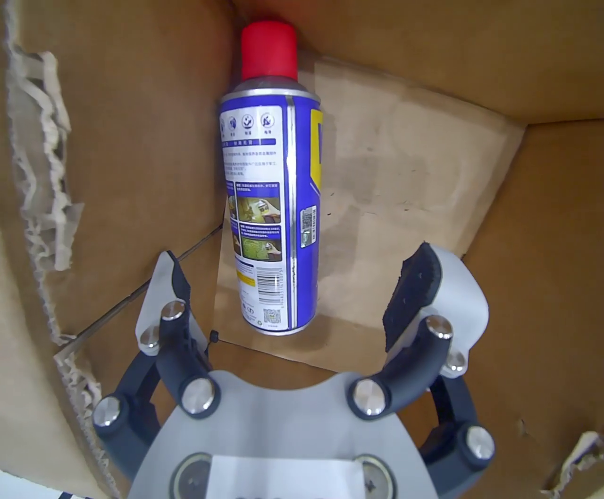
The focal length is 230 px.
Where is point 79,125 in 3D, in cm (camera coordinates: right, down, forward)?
(-6.8, -3.7, 6.7)

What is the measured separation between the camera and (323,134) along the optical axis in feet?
0.55

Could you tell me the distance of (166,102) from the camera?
0.10 meters

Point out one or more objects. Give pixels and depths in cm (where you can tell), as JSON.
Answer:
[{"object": "can", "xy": [272, 198], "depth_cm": 12.9}, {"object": "inner walls", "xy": [42, 156]}]

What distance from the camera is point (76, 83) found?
0.203 ft

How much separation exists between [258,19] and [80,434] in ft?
0.74

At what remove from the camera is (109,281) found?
0.315 ft

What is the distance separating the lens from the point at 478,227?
18.2cm

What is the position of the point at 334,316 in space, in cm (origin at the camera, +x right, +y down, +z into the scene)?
(4.3, 7.7, 23.1)

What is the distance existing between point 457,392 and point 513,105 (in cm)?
17.6

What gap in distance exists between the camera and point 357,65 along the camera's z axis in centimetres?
14.7

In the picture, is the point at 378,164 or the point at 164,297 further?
the point at 378,164

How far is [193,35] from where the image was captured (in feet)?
0.34

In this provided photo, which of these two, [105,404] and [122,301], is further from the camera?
[122,301]

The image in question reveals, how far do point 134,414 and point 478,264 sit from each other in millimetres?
233

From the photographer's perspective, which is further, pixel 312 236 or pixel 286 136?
pixel 312 236

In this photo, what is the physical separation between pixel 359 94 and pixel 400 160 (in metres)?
0.06

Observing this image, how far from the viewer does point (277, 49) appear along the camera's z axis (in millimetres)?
119
